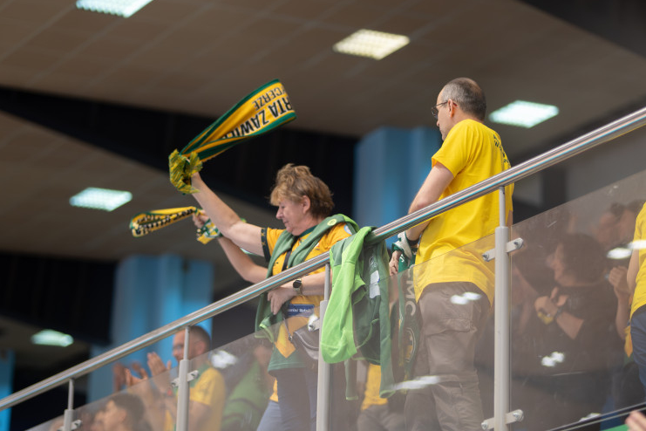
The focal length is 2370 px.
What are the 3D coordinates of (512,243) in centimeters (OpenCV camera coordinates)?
(65, 10, 819)

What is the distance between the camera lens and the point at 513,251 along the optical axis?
26.8 ft

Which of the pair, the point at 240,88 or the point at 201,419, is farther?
the point at 240,88

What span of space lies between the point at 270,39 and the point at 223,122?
1033cm

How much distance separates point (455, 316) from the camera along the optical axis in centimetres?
857

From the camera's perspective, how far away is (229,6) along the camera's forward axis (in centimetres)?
2160

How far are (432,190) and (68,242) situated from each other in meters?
25.1

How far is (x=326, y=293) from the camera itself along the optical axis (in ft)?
32.3

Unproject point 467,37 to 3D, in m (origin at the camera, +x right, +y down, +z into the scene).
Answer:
(1.38, -1.70, 22.68)

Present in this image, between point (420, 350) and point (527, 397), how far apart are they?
92cm

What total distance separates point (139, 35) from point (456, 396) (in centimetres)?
1465

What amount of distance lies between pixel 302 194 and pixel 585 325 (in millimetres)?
3816

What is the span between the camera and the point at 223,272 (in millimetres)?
36923

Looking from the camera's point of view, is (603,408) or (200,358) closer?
(603,408)

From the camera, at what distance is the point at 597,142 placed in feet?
24.9

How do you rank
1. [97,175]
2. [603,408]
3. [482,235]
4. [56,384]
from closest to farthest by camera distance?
[603,408] < [482,235] < [56,384] < [97,175]

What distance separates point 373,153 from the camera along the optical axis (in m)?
27.0

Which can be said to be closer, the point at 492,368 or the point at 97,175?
the point at 492,368

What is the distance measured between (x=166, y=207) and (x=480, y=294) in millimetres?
22994

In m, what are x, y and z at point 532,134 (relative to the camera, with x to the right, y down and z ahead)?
(2.40, -0.92, 27.18)

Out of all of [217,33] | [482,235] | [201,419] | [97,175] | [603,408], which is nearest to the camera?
[603,408]

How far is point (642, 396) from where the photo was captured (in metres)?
7.23

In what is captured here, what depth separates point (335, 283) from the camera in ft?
31.2
